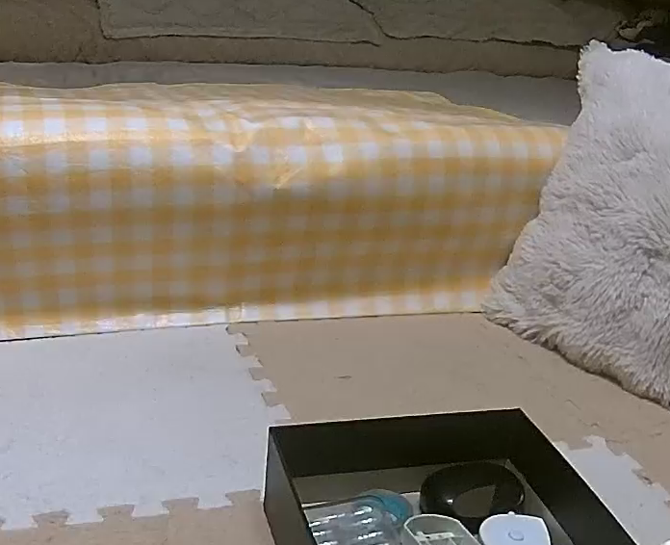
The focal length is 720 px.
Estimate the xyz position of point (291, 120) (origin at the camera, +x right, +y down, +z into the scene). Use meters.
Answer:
(-0.042, -0.158, 0.734)

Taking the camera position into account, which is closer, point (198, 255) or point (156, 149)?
point (156, 149)

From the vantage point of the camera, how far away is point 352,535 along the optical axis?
46.4 centimetres

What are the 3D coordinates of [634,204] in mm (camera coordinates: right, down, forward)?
(325, -82, 731)

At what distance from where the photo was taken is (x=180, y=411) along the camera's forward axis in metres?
0.607

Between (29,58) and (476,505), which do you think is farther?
(29,58)

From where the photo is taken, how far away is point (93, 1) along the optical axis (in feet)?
5.585

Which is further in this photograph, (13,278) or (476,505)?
(13,278)

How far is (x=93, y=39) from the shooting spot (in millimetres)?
1619

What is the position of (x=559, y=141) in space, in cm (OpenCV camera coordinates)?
(28.0, -16.8, 85.5)

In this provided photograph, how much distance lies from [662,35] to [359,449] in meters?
2.155

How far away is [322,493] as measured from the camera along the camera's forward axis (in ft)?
1.650

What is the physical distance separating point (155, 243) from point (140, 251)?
0.73 inches

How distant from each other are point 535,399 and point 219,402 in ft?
1.035

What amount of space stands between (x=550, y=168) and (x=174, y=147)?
44.8 cm

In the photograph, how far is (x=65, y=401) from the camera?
0.599 metres

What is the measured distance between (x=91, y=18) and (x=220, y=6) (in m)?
0.343

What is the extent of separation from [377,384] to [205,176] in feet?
0.856

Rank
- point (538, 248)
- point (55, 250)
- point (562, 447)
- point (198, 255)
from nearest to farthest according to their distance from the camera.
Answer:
point (562, 447)
point (55, 250)
point (198, 255)
point (538, 248)

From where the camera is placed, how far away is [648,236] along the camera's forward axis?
0.714 metres

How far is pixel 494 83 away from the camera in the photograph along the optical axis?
200.8cm

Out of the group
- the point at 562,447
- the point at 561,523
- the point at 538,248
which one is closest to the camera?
the point at 561,523

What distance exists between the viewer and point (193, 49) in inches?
67.93
